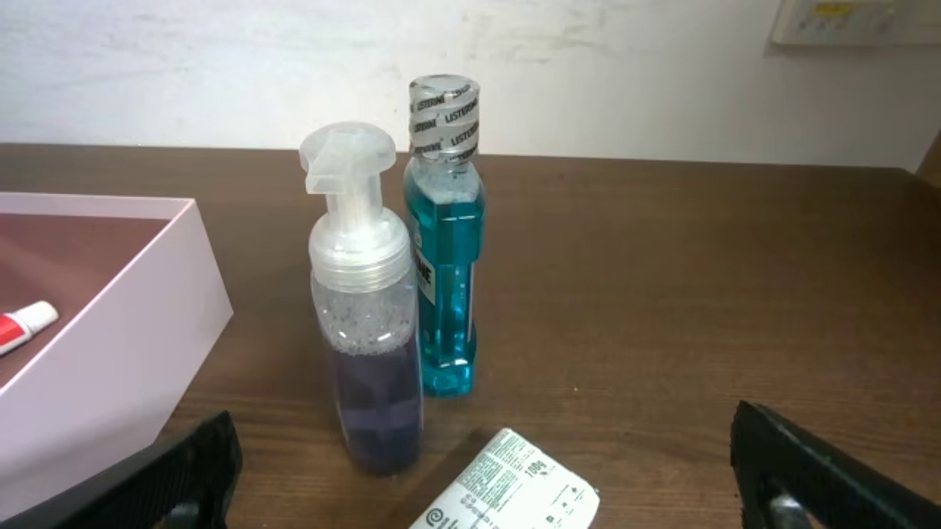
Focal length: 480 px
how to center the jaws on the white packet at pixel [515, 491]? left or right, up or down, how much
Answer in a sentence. Correction is 21mm right and 105mm down.
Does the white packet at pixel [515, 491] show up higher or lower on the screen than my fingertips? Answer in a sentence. The white packet at pixel [515, 491] is lower in the photo.
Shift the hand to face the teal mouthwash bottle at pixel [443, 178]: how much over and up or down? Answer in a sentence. Translate 11mm left and 17mm up.
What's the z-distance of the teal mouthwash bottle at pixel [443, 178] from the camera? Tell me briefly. Maybe 214mm.
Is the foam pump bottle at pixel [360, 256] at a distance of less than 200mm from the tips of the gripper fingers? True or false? True
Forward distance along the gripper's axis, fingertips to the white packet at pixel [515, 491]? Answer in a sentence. It's 75mm.
